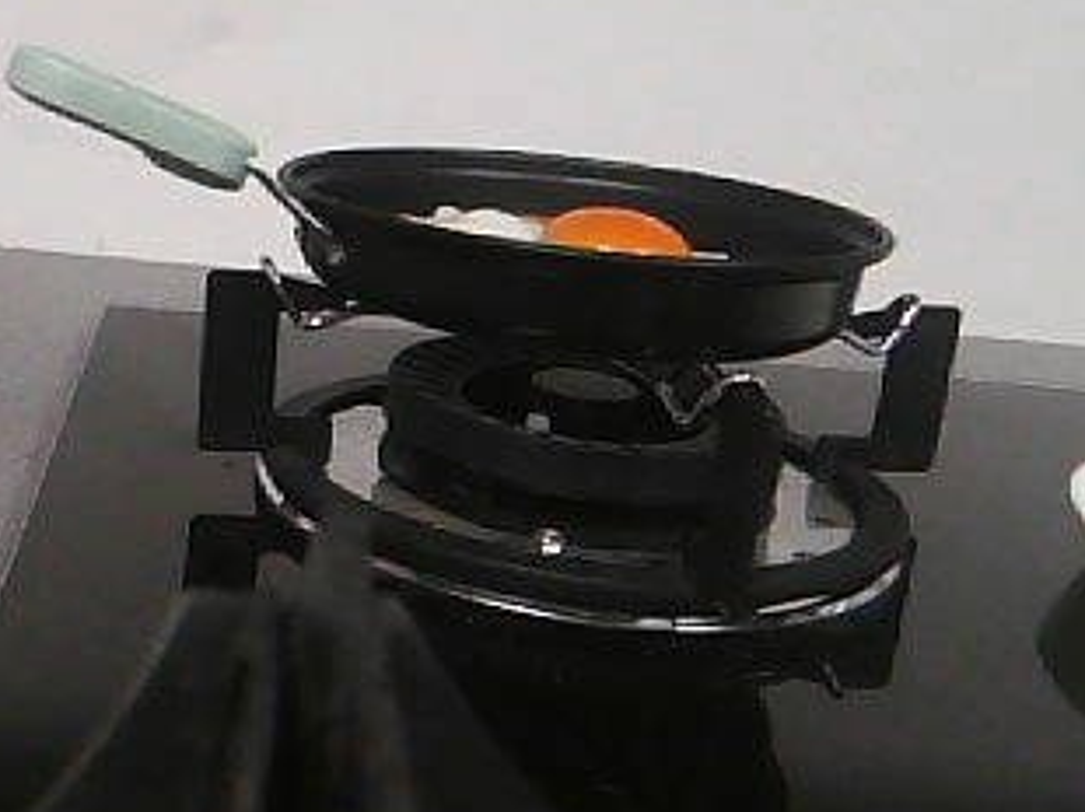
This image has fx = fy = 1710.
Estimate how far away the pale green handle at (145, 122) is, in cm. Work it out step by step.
True size ≈ 6.4 cm
Opposite edges: (11, 55), (249, 174)
Size in pixels = √((249 − 11)² + (174 − 55)²) = 266 px
Depth = focal length × true size ÷ size in pixels = 1710 × 6.4 ÷ 266 = 41.1 cm
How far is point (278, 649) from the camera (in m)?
0.115
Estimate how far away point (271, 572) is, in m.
0.423
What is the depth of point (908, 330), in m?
0.484
